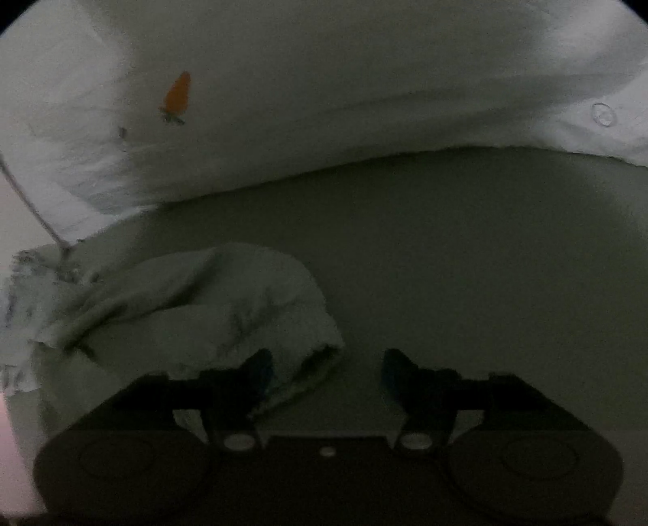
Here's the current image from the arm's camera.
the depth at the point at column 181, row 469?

Somewhere near 0.043 m.

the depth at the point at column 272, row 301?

Somewhere near 0.162 m.

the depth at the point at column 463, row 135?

Somewhere near 0.261 m.

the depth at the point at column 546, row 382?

Somewhere near 0.103 m.

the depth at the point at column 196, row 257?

Somewhere near 0.190 m.

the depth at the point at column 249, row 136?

Somewhere near 0.338 m.

